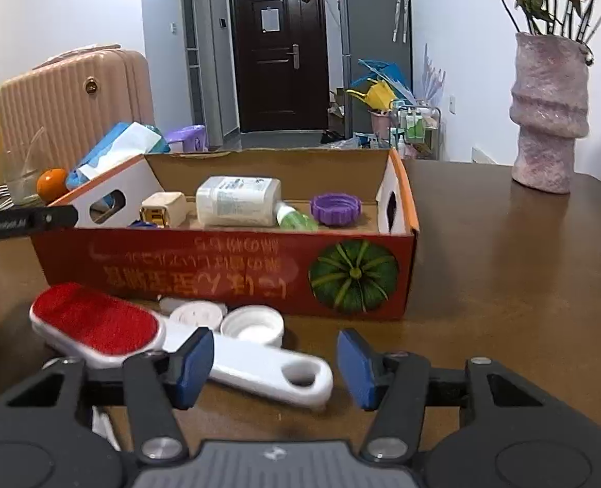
Q1. Length of the straight line joining the brown wooden table at pixel (x=507, y=286) and the spot at pixel (x=192, y=191)?
A1. 0.39 meters

Q2. How far is the open red cardboard box at pixel (x=224, y=271) from me, looking through this camera?
A2. 0.26 meters

Q3. camera to the brown wooden table at pixel (x=507, y=286) longer than camera to the spot at pixel (x=192, y=191)?
A3. no

Q4. Distance, the spot at pixel (x=272, y=58) to the open red cardboard box at pixel (x=224, y=271)?
A4. 4.77 meters

Q5. If you stretched a string from the spot at pixel (x=313, y=75) straight to the spot at pixel (x=451, y=14), how long would it be?
A5. 3.15 meters

Q6. Between the spot at pixel (x=171, y=335) and the spot at pixel (x=483, y=129), how far is it?
A6. 1.46 meters

Q7. Is the spot at pixel (x=171, y=335) in front of the spot at pixel (x=313, y=75), as seen from the camera?
A7. yes

Q8. How much farther from the viewer is the spot at pixel (x=483, y=129) than the spot at pixel (x=285, y=215)?
A8. 0.96 meters

